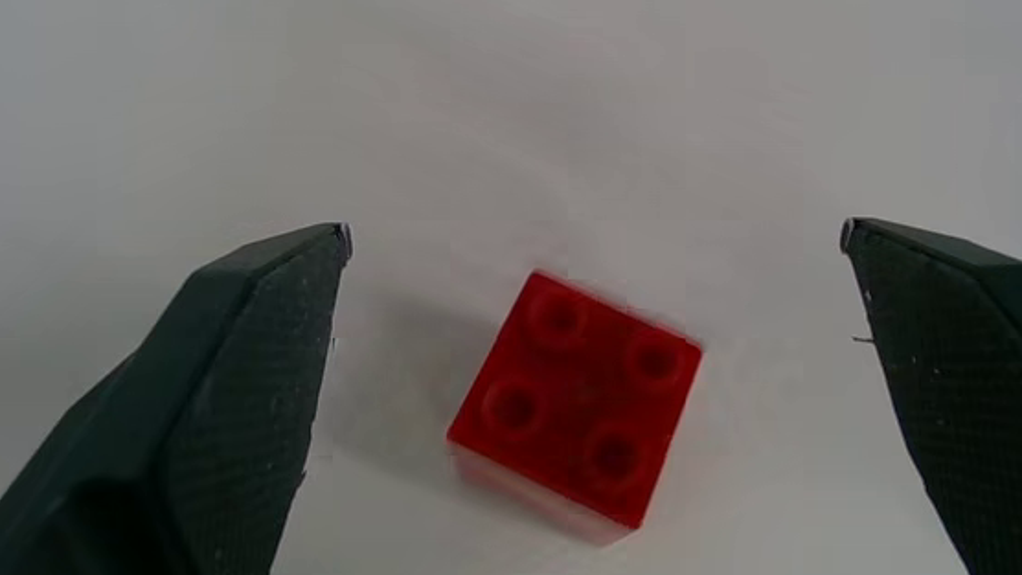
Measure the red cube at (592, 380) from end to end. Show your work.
Actual size ≈ 3.6 cm
Endpoints: (530, 504), (628, 309)
Size in pixels = √((628 - 530)² + (504 - 309)²) = 218 px
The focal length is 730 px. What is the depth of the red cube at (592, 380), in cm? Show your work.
Depth = focal length · actual size / size in pixels = 730 · 3.6 / 218 = 12.1 cm
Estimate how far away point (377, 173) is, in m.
0.160
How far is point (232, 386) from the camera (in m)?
0.067
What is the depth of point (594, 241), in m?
0.152
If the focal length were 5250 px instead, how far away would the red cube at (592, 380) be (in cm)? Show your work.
Depth = focal length · actual size / size in pixels = 5250 · 3.6 / 218 = 86.7 cm
